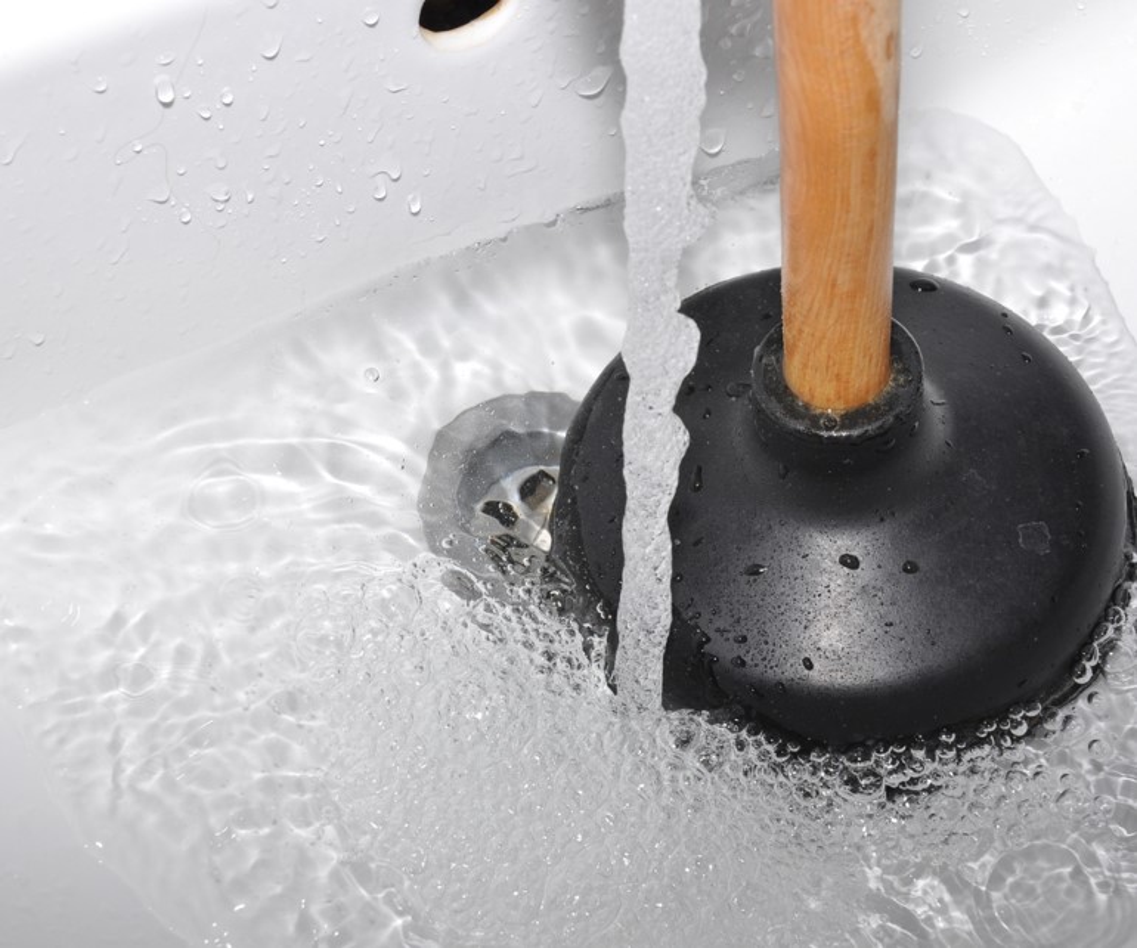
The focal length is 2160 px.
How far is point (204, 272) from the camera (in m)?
0.481
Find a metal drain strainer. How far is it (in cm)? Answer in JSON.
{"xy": [495, 480], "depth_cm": 50.9}
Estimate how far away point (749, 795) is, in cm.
44.7
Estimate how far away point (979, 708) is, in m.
0.414
